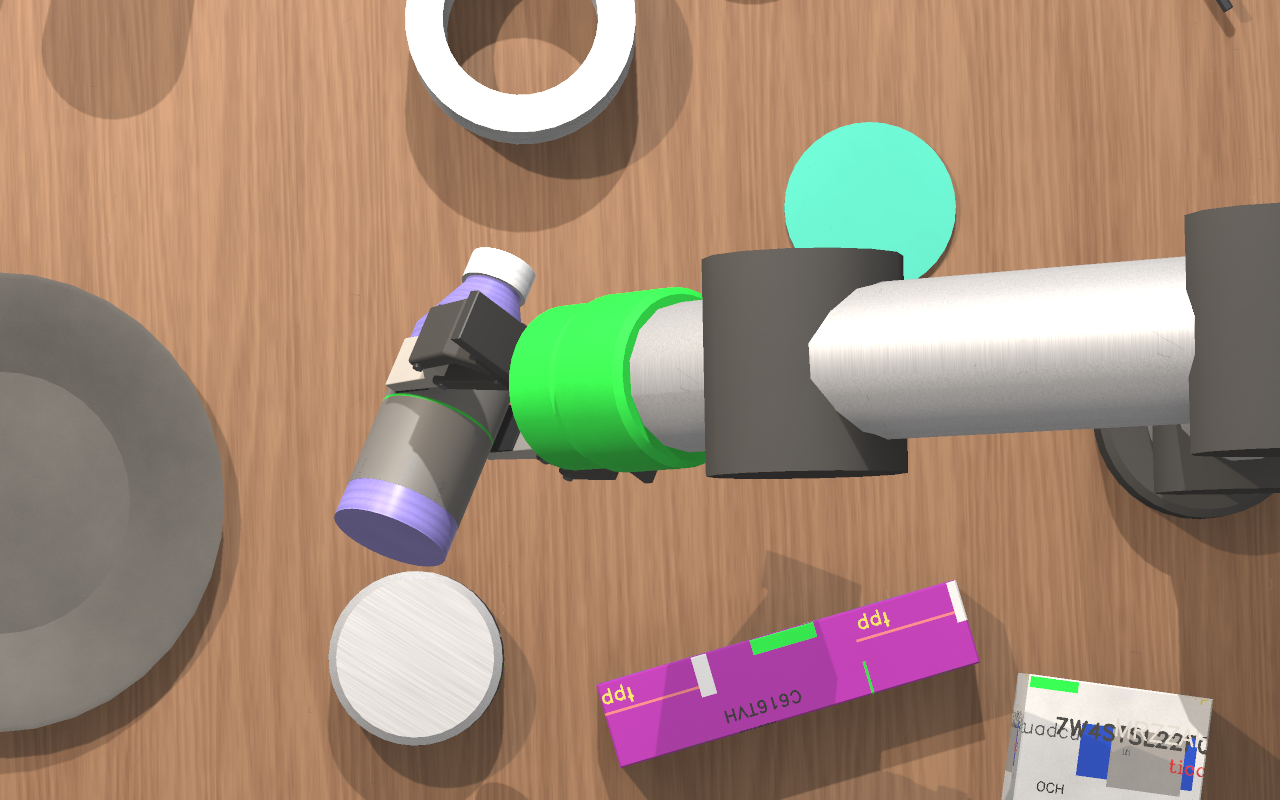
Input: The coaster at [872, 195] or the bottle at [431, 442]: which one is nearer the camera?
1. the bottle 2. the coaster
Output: 1.
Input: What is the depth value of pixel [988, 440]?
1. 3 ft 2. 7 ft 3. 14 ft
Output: 2.
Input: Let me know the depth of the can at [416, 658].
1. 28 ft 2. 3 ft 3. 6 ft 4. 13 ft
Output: 3.
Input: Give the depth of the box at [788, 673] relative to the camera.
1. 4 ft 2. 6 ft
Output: 2.
